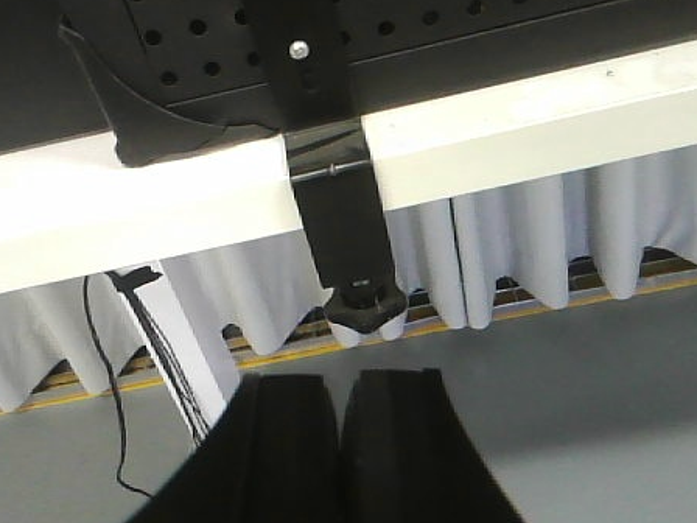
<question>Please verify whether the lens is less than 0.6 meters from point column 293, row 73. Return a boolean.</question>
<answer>True</answer>
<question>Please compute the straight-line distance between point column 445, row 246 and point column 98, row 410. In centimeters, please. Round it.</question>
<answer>69 centimeters</answer>
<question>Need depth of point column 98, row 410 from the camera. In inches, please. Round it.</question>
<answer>55 inches</answer>
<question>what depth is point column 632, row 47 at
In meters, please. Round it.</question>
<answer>0.29 meters</answer>
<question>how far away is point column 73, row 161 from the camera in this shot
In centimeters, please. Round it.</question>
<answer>31 centimeters</answer>
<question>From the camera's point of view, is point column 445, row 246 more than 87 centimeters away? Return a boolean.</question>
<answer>True</answer>
